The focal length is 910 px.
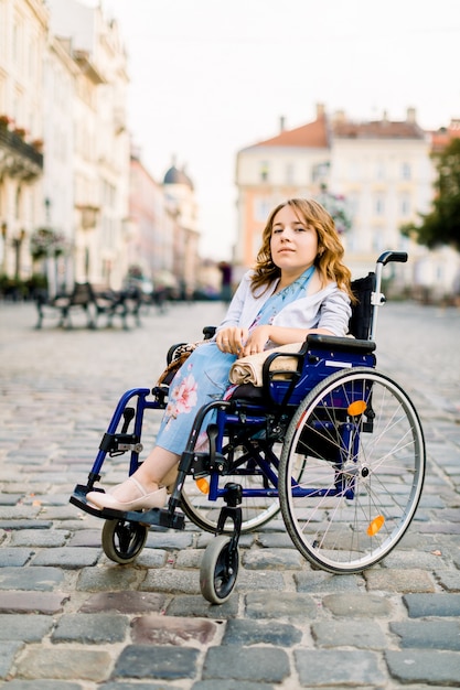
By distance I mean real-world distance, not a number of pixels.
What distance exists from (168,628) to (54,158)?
43.4 m

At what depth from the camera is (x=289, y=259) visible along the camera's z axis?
3.53 metres

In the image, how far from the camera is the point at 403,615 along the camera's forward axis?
2934mm

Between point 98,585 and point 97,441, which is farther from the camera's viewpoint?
point 97,441

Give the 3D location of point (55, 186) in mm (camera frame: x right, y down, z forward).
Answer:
(-8535, -7752, 44344)

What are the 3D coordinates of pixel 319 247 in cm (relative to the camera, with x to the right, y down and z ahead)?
(35, -39, 357)

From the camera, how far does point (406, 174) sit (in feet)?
261

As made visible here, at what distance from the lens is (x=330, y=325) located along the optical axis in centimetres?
343

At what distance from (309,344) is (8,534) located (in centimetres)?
157

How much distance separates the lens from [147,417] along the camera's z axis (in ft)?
23.6

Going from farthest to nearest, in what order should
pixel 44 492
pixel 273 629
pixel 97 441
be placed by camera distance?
1. pixel 97 441
2. pixel 44 492
3. pixel 273 629

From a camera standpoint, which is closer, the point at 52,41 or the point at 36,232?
the point at 36,232

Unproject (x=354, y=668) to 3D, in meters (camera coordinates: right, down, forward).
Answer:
(0.34, 0.89, 2.50)

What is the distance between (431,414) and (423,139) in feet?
249

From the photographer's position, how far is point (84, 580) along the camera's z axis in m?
3.22

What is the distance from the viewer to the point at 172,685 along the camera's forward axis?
7.79 ft

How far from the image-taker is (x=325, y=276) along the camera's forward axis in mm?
3551

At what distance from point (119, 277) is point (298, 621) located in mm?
63115

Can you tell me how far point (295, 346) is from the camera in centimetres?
327

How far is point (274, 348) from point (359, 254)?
76.9m

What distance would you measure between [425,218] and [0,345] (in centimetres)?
3515

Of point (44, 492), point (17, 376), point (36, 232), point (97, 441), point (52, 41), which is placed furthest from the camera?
point (52, 41)

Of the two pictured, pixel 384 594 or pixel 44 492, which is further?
pixel 44 492
